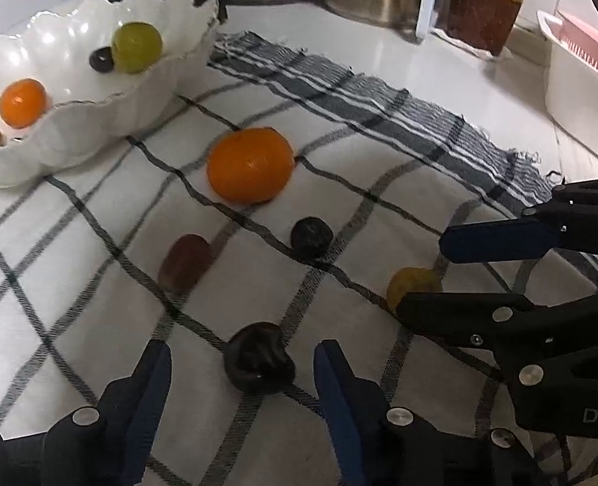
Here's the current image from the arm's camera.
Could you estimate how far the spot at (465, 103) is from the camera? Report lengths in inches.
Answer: 12 inches
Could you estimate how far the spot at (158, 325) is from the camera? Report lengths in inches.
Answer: 6 inches
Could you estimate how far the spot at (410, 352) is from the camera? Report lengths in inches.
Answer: 6 inches
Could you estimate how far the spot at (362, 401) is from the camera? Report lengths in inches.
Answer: 3 inches
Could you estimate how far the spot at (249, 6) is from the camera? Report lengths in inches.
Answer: 17 inches
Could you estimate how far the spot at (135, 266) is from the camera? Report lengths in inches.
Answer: 7 inches
